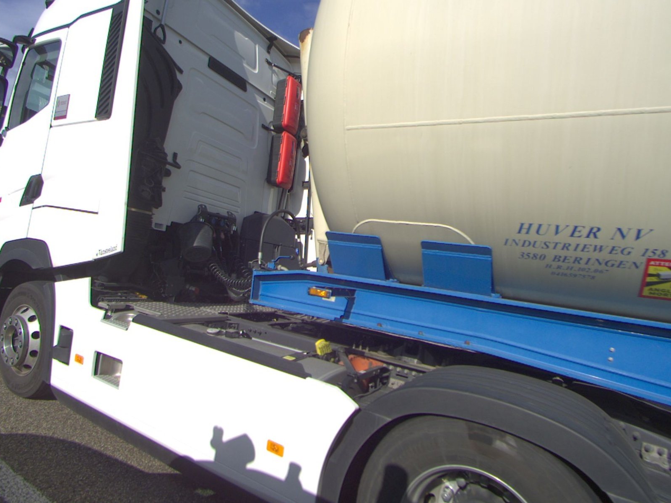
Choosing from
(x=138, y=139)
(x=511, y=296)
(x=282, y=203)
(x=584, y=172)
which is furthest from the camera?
(x=282, y=203)

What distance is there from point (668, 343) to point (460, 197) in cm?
105

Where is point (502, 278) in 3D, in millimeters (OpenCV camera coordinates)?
(811, 126, 2037)

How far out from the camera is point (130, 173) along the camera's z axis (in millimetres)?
2784

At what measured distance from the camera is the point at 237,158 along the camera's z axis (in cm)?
428

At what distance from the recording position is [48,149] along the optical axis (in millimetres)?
3437

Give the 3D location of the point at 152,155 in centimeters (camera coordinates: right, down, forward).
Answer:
(-143, -72, 322)

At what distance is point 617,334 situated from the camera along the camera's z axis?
1.88 meters

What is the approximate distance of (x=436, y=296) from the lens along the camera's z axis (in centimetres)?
229

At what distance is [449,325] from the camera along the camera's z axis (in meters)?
2.24

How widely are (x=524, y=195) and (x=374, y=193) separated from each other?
696mm

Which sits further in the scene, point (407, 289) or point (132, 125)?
point (132, 125)

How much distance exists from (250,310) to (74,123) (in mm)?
2057

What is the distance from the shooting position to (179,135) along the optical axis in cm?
365

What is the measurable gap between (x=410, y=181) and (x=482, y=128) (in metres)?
0.40

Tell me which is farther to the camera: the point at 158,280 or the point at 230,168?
the point at 230,168

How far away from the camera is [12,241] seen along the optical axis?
11.8 ft

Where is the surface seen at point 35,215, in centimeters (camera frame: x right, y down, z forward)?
(-251, -29, 341)

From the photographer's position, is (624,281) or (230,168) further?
(230,168)

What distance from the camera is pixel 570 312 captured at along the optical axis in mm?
1952

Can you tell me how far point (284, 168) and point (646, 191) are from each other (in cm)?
362

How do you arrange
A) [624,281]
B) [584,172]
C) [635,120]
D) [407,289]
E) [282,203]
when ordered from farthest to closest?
1. [282,203]
2. [407,289]
3. [624,281]
4. [584,172]
5. [635,120]

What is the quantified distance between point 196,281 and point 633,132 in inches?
156
